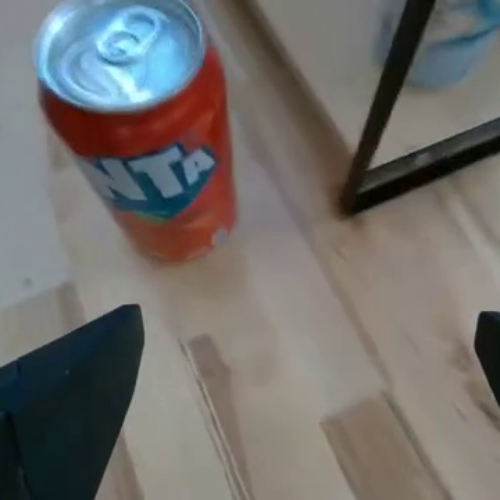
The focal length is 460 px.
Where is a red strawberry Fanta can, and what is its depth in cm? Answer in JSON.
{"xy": [143, 132], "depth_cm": 14.7}
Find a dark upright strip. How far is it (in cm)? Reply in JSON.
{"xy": [382, 113], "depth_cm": 18.3}
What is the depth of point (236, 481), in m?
0.214
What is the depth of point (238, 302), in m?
0.246
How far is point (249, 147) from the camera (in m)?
0.283
